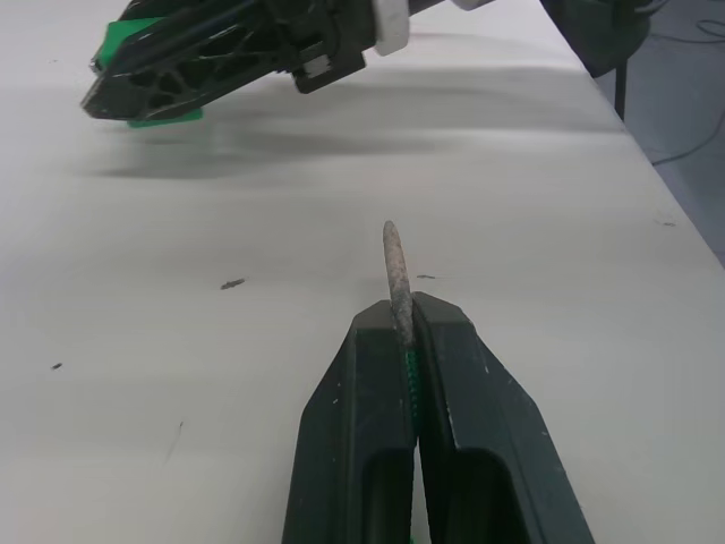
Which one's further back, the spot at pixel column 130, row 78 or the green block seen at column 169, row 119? green block seen at column 169, row 119
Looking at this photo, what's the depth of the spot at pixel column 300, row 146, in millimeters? 188
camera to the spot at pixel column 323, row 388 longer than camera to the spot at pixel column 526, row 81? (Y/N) N
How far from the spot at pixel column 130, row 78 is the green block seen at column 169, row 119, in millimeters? 28
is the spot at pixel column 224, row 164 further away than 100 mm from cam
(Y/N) Y
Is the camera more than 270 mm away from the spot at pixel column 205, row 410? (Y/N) N
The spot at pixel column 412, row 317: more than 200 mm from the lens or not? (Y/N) N
